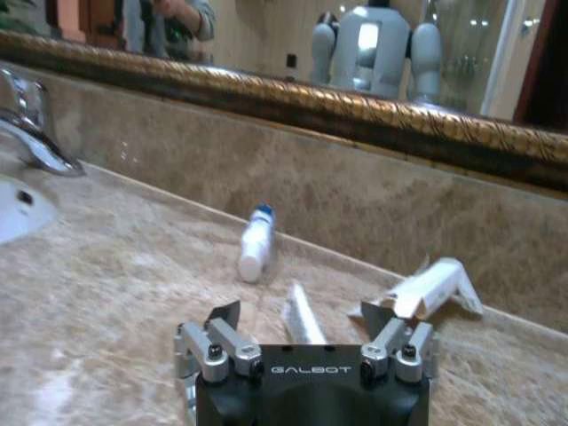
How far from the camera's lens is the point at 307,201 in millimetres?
449

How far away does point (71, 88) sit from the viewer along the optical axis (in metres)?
0.580

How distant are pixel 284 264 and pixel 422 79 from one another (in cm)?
91.8

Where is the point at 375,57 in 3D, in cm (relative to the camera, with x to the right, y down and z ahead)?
(32.9, -44.3, 104.8)

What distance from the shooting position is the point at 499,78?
148.3 centimetres

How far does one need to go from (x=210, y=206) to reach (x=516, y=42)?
1.667 metres

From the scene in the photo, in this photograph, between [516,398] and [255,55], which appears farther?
[255,55]

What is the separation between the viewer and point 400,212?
0.404m

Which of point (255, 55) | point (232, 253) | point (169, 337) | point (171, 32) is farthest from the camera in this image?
point (255, 55)

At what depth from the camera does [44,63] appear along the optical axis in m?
0.594

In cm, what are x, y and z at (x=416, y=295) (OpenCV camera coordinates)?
(12.8, 5.5, 28.0)

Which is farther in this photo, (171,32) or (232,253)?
(171,32)

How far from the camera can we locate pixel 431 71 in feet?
3.345

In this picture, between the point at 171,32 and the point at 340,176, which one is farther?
the point at 171,32

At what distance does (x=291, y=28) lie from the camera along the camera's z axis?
240.1cm

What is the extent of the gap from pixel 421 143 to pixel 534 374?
22.4 cm

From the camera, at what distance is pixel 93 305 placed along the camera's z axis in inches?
10.02

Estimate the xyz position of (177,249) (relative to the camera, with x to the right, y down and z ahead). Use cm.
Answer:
(-13.8, 2.9, 36.7)

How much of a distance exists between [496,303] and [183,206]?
48.1cm

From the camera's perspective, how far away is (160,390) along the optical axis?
19.8 cm

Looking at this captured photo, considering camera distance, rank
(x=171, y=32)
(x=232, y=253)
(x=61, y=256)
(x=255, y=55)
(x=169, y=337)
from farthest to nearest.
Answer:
(x=255, y=55), (x=171, y=32), (x=232, y=253), (x=61, y=256), (x=169, y=337)

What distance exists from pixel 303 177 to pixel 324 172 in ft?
0.111

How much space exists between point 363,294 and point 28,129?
23.16 inches
